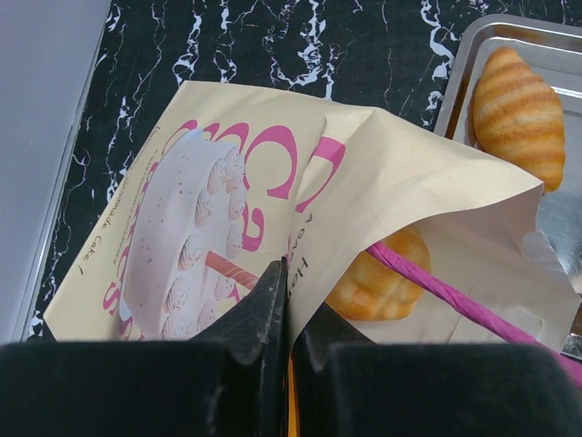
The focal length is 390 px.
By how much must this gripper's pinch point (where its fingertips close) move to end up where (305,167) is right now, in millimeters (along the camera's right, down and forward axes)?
(7, -39, 0)

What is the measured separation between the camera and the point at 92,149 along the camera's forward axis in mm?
432

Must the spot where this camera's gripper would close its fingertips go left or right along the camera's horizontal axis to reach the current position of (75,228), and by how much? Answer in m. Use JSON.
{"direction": "left", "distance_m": 0.224}

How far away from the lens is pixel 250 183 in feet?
0.545

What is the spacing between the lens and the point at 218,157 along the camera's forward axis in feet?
0.608

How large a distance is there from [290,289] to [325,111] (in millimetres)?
77

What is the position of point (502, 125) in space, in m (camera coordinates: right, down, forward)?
(0.180, -0.080, 0.333)

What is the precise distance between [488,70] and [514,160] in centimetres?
8.9

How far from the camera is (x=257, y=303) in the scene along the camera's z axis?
0.102 metres

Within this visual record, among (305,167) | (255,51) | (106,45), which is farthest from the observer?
(106,45)

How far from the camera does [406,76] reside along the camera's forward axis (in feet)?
1.309

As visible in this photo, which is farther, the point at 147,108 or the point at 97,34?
the point at 97,34

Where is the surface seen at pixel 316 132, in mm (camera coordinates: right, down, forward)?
(10, -33, 152)

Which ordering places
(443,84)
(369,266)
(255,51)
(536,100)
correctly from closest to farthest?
(369,266), (536,100), (443,84), (255,51)

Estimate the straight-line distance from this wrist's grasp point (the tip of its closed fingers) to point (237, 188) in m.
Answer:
0.045

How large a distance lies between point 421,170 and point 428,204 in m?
0.012

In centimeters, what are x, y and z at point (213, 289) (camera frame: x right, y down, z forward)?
(-3.3, 3.0, 16.5)

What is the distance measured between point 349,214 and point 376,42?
1.188 feet

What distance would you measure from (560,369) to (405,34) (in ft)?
1.454

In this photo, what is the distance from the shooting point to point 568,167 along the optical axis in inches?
13.84

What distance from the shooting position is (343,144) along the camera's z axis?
5.54 inches

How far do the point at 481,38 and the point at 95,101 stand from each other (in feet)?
1.385

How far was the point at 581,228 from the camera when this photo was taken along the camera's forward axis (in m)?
0.336

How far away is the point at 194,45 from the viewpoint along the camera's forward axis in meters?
0.450

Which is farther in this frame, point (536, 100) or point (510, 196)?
point (536, 100)

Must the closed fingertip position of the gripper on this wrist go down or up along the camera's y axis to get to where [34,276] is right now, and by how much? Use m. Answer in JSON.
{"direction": "down", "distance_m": 0.040}

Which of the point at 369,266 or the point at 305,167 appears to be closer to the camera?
the point at 305,167
